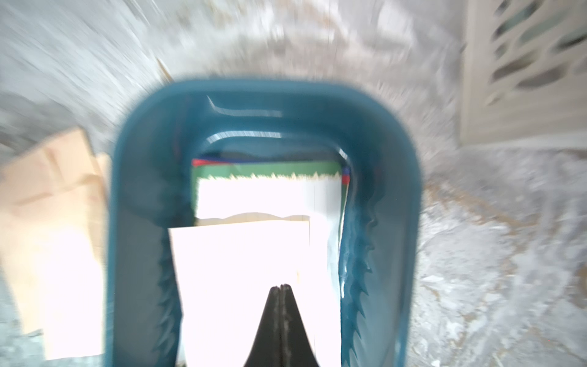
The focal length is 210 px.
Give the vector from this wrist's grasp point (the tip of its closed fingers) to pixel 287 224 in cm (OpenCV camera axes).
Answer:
(0.4, -2.0, 6.2)

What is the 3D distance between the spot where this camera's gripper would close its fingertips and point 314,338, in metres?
0.10

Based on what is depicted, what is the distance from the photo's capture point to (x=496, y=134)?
12.3 cm

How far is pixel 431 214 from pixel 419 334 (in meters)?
0.09

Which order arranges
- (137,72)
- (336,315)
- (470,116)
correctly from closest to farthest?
(470,116)
(336,315)
(137,72)

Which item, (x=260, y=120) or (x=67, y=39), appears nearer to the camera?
(x=260, y=120)

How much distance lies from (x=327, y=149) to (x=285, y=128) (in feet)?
0.12

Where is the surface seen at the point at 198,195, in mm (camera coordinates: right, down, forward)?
(-65, 11, 162)

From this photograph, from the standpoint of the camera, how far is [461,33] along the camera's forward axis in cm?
15.3

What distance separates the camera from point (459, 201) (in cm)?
15.9

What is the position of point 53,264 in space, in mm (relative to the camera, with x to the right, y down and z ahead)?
(-200, 69, 179)

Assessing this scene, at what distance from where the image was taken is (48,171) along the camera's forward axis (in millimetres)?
194

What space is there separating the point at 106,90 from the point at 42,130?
0.08 metres

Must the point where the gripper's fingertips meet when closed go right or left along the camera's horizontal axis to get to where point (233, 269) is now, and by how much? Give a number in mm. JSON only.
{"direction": "left", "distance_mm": 38}

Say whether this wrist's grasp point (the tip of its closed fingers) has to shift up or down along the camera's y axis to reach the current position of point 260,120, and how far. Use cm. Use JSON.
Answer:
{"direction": "up", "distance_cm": 9.2}

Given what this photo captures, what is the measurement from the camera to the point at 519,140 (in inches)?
4.36

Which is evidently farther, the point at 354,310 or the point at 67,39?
the point at 67,39

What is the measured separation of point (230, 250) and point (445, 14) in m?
0.23

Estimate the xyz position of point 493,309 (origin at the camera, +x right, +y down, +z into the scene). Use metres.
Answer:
(0.165, 0.093, 0.160)

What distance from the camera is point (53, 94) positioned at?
0.20 m

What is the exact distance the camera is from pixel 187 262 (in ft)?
0.51

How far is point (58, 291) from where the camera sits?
0.601ft

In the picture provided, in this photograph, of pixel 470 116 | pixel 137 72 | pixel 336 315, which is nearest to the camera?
pixel 470 116

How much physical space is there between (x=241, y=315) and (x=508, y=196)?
22.3 centimetres

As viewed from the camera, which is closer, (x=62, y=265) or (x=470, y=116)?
(x=470, y=116)

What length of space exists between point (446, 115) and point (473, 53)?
0.04 m

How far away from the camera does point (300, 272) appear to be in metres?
0.16
